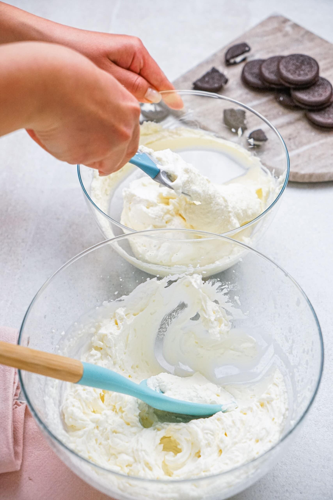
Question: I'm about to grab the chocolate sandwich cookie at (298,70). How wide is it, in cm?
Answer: Probably around 4.6 centimeters.

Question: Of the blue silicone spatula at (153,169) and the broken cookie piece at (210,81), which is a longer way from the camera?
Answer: The broken cookie piece sits farther back.

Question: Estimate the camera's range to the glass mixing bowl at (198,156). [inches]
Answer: Looks like 29.1 inches.

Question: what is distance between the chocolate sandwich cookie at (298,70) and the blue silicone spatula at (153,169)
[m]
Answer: That's roughly 0.260 meters.

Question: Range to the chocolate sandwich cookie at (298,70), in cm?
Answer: Around 77.8 centimeters.

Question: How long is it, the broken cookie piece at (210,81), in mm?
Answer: Estimated 40 millimeters.

